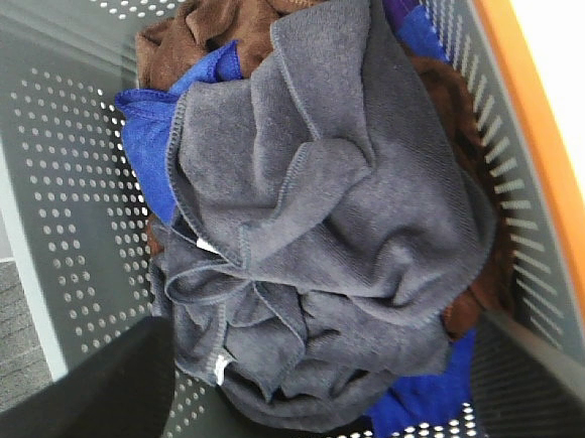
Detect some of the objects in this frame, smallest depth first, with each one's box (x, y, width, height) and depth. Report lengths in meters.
gray cloth: [152, 0, 343, 431]; 0.275 m
brown cloth: [411, 56, 102, 282]; 0.294 m
blue cloth: [395, 5, 54, 58]; 0.329 m
blue cloth: [115, 41, 127, 184]; 0.340 m
brown cloth: [135, 0, 189, 91]; 0.348 m
brown cloth: [145, 213, 19, 45]; 0.374 m

